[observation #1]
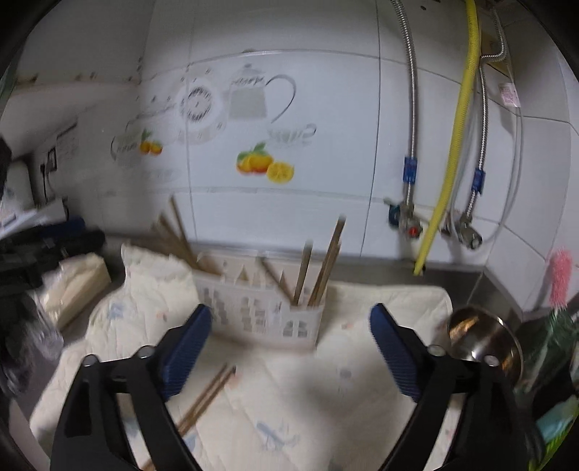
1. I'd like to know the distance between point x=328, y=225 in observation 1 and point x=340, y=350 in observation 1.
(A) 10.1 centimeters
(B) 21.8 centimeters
(B)
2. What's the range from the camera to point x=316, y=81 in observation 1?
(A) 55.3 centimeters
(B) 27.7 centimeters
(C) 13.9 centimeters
(B)
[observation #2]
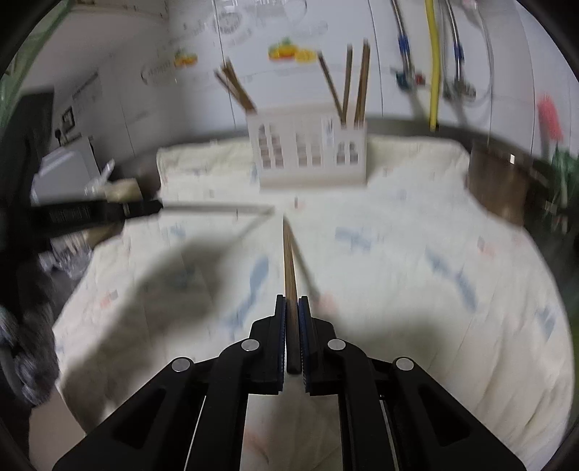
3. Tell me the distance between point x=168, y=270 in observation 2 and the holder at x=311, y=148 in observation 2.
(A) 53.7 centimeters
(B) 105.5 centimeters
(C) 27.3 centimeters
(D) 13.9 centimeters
(C)
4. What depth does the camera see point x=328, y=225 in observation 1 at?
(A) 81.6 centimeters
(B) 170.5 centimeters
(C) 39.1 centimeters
(C)
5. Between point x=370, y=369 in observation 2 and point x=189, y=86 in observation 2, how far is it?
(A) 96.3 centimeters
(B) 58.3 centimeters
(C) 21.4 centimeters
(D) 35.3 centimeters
(B)
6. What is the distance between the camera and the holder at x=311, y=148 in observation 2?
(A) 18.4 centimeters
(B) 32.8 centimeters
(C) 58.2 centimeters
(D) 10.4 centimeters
(B)
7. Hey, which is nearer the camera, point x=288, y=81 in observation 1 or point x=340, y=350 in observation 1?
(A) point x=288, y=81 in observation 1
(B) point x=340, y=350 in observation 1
(A)
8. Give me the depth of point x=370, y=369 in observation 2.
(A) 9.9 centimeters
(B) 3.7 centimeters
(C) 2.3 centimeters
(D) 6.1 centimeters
(D)
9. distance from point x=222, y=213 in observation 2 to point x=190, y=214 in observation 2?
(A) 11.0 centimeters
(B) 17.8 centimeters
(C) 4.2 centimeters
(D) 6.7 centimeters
(D)
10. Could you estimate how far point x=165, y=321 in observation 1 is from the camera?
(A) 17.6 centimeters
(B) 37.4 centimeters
(B)
